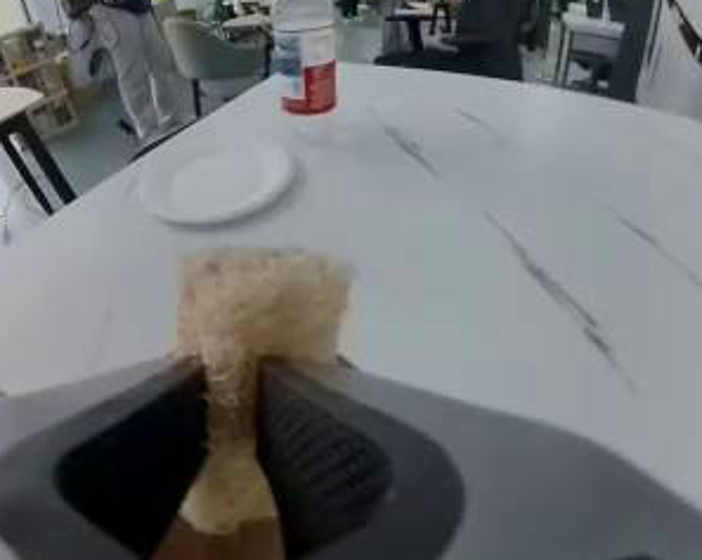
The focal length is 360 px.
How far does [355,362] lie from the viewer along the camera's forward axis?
0.687 feet

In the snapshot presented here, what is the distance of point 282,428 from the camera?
0.103 m

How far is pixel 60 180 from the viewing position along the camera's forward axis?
29.52 inches

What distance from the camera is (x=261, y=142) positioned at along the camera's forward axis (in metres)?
0.362

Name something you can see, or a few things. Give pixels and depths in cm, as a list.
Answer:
- scrubber (256,305): 10.9 cm

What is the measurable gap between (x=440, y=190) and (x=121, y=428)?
0.993 feet

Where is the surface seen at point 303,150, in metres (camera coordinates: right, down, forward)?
(-0.046, -0.136, 0.361)

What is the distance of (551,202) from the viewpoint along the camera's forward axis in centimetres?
31.0

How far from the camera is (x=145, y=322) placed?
0.694 ft

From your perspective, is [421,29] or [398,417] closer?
[398,417]

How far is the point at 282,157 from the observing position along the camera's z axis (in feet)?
1.092

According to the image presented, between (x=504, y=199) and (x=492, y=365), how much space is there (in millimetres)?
158

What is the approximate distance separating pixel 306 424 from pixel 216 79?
1416mm

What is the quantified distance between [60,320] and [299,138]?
0.302m

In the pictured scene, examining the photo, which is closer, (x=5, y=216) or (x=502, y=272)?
(x=502, y=272)

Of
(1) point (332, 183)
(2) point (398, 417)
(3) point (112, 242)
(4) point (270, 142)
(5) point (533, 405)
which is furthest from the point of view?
(4) point (270, 142)

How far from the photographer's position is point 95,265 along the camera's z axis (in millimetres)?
237

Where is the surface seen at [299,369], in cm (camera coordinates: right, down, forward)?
(-1.5, 2.7, 10.9)
